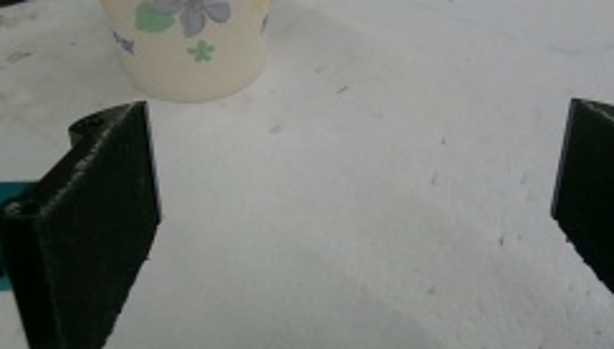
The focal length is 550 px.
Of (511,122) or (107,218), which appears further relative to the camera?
(511,122)

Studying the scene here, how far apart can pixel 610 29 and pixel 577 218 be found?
175 millimetres

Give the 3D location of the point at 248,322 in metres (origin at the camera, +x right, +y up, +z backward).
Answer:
(-0.014, -0.036, -0.136)

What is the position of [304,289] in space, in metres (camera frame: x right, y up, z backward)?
(-0.001, -0.030, -0.142)

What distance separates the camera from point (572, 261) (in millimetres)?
149

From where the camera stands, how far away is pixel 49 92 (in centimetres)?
19.9

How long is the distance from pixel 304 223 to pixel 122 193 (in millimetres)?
72

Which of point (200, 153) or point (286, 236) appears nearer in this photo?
point (286, 236)

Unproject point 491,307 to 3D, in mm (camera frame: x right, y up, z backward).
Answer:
(47, -34, -139)

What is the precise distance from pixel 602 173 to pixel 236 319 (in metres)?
0.088

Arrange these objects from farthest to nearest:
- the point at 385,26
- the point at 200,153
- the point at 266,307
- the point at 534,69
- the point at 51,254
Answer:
the point at 385,26 > the point at 534,69 > the point at 200,153 > the point at 266,307 > the point at 51,254

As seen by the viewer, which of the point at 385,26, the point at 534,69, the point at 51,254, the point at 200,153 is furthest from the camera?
the point at 385,26

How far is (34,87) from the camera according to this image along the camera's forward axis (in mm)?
200

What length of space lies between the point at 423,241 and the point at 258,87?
0.086 m

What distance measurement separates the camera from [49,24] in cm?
23.1

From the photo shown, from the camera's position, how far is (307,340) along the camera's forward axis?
0.435ft

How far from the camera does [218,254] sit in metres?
0.149

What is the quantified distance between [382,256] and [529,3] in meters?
0.165

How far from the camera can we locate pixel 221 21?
17.4 cm

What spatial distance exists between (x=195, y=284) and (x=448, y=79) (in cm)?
12.3

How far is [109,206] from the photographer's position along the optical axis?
3.43 inches

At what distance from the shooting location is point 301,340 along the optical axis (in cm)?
13.3
